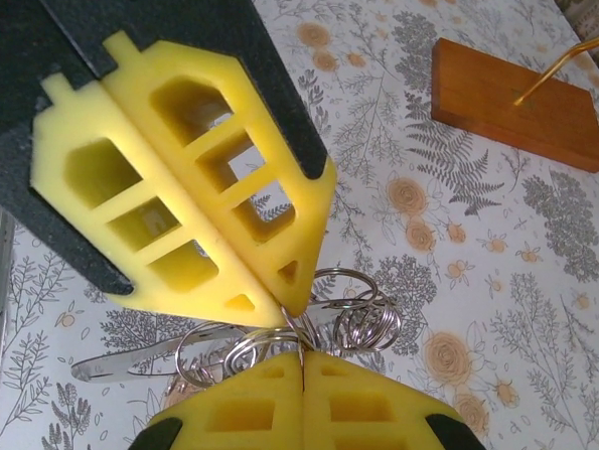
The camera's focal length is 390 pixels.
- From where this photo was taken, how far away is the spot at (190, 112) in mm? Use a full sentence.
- The spot at (190, 112) appears at a camera distance of 74 millimeters.
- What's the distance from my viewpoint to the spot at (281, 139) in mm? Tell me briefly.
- The depth of the spot at (281, 139) is 69 millimeters.
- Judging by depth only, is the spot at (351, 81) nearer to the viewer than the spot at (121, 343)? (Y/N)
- N.
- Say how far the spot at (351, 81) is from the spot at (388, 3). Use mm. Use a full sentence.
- The segment joining the spot at (351, 81) and the spot at (388, 3) has a length of 164 millimeters.
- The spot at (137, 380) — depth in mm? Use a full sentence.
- In camera coordinates, the spot at (137, 380) has a depth of 254 millimeters.
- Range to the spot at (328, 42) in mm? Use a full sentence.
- In this image, the depth of the spot at (328, 42) is roughly 443 millimeters.
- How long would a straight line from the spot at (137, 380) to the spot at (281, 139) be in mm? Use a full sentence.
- As the crow flies, the spot at (137, 380) to the spot at (281, 139) is 241 millimeters.
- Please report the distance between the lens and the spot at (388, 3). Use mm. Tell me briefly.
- The spot at (388, 3) sits 504 millimeters from the camera.
